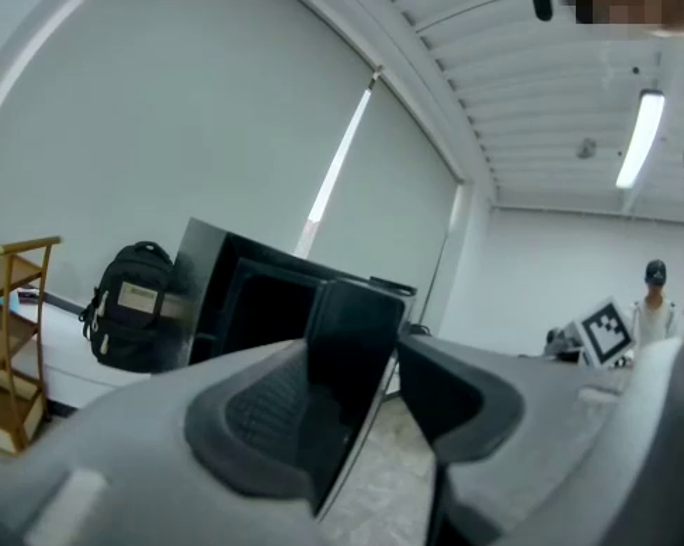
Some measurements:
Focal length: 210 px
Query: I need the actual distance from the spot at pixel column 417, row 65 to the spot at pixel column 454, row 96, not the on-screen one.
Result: approx. 49 cm
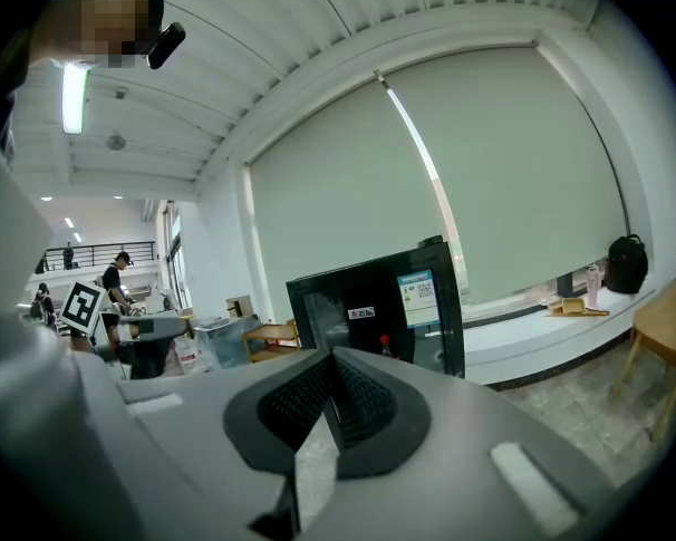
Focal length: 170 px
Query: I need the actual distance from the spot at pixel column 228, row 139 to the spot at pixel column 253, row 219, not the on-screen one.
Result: approx. 97 cm
